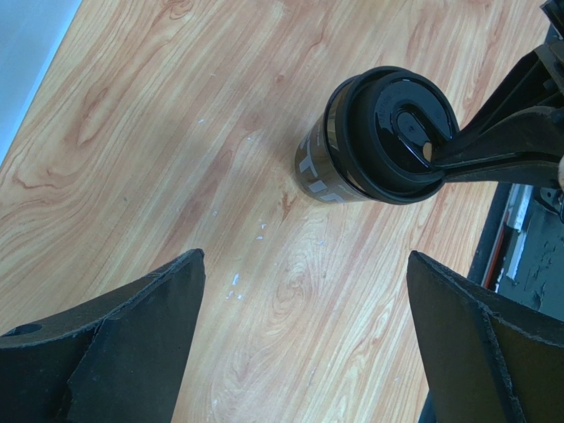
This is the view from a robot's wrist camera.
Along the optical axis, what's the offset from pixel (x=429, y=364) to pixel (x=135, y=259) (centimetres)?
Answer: Around 16.3 centimetres
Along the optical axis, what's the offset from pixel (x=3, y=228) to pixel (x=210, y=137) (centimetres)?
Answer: Around 5.3 centimetres
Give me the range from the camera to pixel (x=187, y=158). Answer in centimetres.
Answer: Around 30.2 centimetres
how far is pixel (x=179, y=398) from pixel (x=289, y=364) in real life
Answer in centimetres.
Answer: Around 8.6 centimetres
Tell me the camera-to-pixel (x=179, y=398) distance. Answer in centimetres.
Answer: Around 27.7 centimetres
